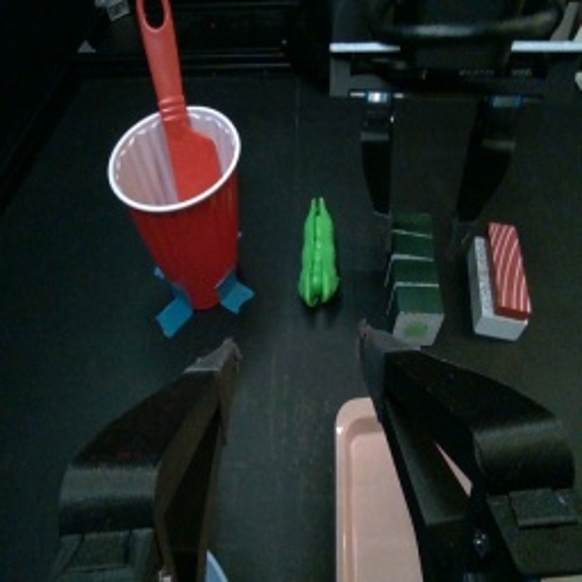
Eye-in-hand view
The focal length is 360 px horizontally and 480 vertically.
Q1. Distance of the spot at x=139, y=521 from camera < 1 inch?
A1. No

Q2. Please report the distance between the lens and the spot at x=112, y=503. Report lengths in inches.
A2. 2.7 inches

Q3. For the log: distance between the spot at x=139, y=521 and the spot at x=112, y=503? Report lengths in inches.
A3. 0.2 inches

